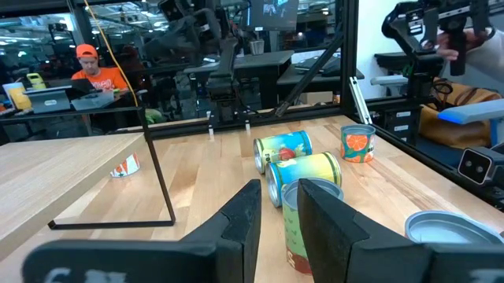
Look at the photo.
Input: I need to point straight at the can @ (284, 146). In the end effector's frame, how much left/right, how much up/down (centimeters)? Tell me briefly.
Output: The gripper should go 4.4 cm right and 10.8 cm down.
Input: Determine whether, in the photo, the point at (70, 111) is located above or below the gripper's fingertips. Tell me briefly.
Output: In the photo, the point at (70, 111) is above the gripper's fingertips.
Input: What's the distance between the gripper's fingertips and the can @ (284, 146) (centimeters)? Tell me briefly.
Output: roughly 36.1 cm
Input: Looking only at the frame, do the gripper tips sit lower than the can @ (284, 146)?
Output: Yes.
